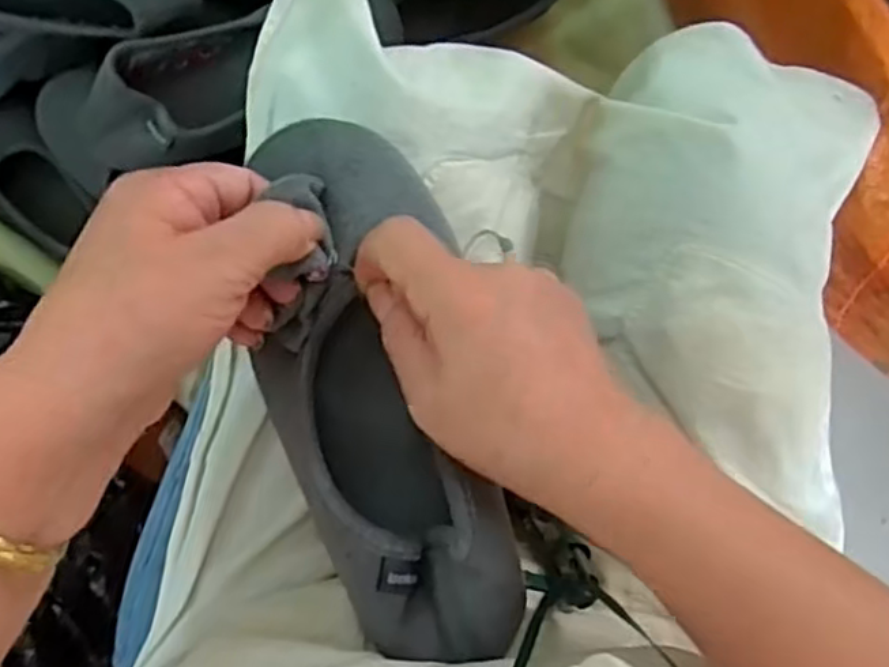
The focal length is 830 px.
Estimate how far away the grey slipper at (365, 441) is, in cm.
34.3
